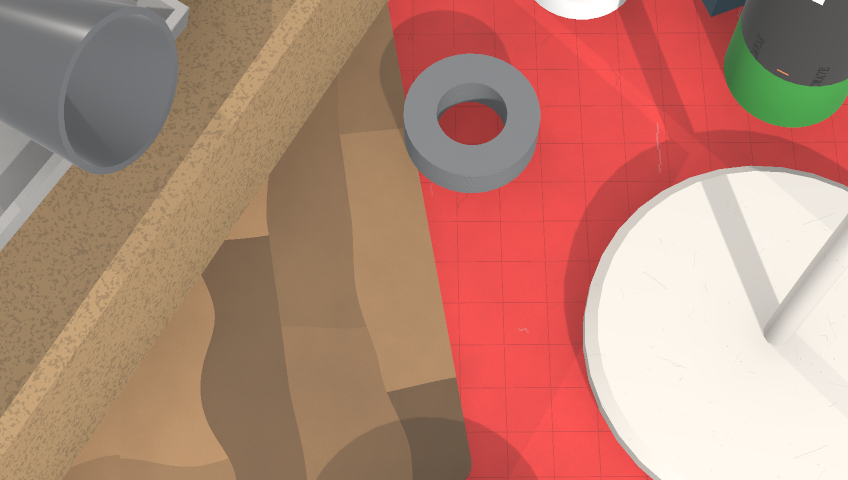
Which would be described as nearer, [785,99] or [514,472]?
[514,472]

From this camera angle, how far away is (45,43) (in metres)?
0.54

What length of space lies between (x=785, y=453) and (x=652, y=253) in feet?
0.33

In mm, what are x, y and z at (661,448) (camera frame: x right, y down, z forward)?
(98, 86, 585)

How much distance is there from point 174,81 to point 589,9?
208mm

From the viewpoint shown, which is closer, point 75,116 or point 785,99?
point 75,116

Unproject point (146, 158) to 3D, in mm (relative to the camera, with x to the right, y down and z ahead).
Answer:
(-128, -37, 651)

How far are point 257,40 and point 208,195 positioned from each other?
115 mm

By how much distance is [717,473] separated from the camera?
0.58 metres

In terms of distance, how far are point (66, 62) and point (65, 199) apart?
0.13 meters

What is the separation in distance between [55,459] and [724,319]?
0.937ft

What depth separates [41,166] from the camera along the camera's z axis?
0.60 m

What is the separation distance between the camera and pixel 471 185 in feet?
2.10

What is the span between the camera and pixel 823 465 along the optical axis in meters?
0.58

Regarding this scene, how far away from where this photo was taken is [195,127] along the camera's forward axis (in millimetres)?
658

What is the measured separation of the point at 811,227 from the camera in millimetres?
623

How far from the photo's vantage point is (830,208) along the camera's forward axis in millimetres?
626

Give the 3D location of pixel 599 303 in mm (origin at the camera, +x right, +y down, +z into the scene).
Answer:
(75, 27, 609)

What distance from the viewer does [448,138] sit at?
0.64 meters

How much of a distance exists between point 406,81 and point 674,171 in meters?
0.13
